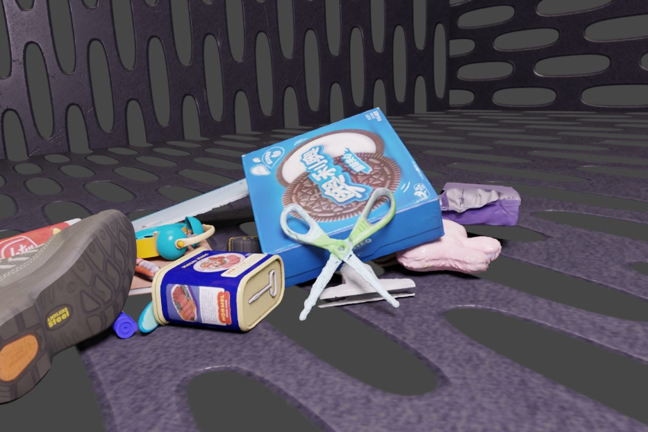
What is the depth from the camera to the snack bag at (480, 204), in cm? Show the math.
Edge pixels: (439, 199), (520, 204)
Actual size across the view ≈ 10.7 cm
Size in the image = √((520 − 439)² + (204 − 199)²) = 81 px
Focal length ≈ 640 px
Distance = focal length × actual size / size in the image = 640 × 10.7 / 81 = 84.5 cm
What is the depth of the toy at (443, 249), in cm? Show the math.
Edge pixels: (397, 252), (497, 257)
Actual size across the view ≈ 11.3 cm
Size in the image = √((497 − 397)² + (257 − 252)²) = 100 px
Distance = focal length × actual size / size in the image = 640 × 11.3 / 100 = 72.3 cm
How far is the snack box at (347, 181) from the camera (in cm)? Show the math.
Edge pixels: (261, 250), (437, 193)
Actual size across the view ≈ 22.3 cm
Size in the image = √((437 − 261)² + (250 − 193)²) = 185 px
Distance = focal length × actual size / size in the image = 640 × 22.3 / 185 = 77.1 cm
